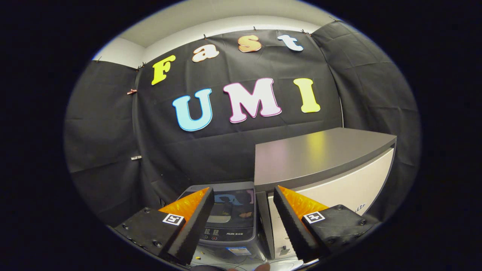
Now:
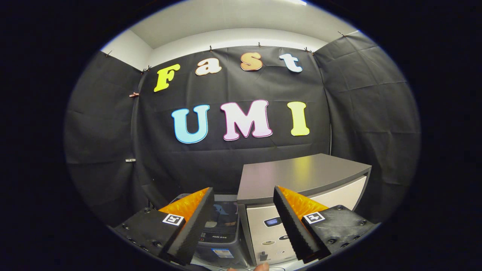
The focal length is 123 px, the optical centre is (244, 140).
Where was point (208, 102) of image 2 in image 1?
[209, 86]
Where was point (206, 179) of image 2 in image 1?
[217, 168]
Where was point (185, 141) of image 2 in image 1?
[189, 129]
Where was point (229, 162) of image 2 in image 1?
[239, 146]
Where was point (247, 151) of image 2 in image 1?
[257, 132]
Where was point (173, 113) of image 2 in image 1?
[174, 102]
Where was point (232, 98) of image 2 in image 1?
[234, 79]
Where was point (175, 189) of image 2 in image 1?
[185, 182]
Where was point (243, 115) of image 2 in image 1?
[249, 95]
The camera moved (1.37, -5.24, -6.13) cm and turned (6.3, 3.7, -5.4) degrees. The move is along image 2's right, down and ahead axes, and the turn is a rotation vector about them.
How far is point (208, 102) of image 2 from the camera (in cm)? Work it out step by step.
Same point in image 1: (209, 86)
Lens distortion: too large to triangulate
Depth by eye ≈ 88.7 cm
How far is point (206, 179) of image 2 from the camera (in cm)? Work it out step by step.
Same point in image 1: (217, 168)
Lens distortion: too large to triangulate
Depth by eye ≈ 87.5 cm
